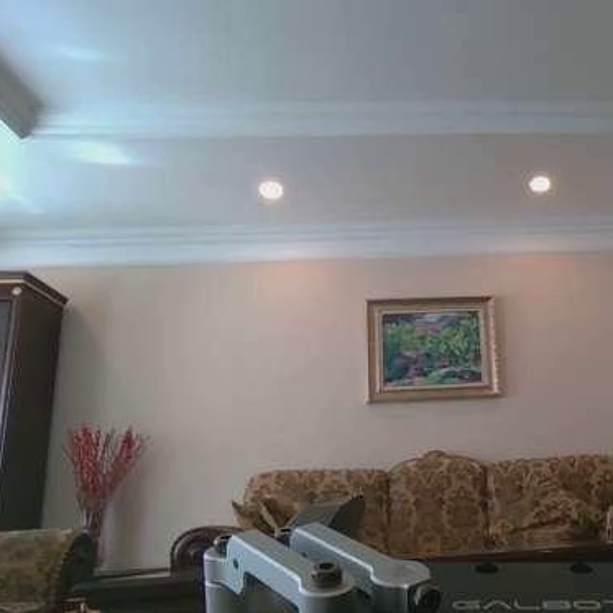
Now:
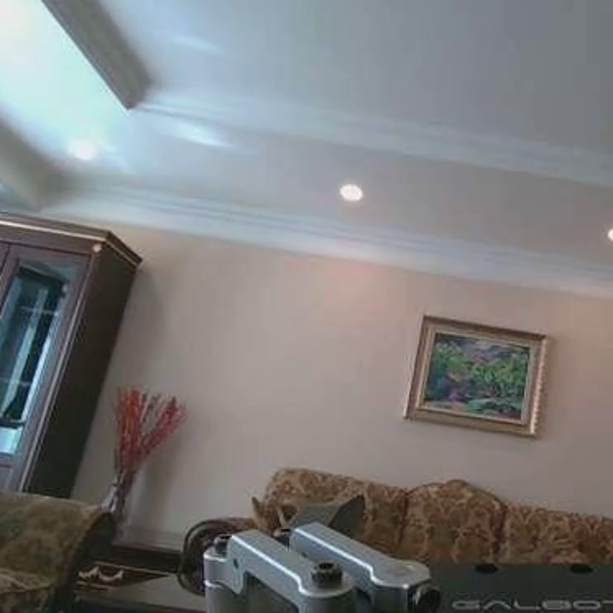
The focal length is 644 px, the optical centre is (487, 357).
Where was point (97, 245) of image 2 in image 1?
[17, 288]
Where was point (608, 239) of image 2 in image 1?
[530, 189]
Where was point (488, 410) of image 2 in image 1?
[449, 378]
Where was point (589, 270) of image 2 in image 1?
[518, 227]
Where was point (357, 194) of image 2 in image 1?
[277, 191]
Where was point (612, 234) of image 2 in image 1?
[533, 184]
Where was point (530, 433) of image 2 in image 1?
[494, 392]
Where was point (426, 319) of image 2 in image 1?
[370, 303]
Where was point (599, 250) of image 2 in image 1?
[523, 203]
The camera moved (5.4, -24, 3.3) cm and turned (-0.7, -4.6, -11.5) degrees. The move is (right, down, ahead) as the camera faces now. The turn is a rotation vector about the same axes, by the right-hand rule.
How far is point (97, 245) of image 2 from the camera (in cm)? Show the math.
In image 1: (17, 288)
Lens distortion: too large to triangulate
Estimated depth ~ 331.9 cm
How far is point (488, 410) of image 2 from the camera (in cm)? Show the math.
In image 1: (449, 378)
Lens distortion: small
With the camera's turn undone = (449, 378) rotated by (0.7, 4.6, 11.5) degrees = (498, 367)
Shift in y = 367 - 410 = -43 px
Pixels from centre = 367 - 357 = 10 px
Depth = (focal length * move down - pixels from centre * move ahead) / shift = (644 * (-24) - 10 * 3.3) / (-43) = (-15456 - 33) / (-43) = -15489 / (-43) = 360.2 cm
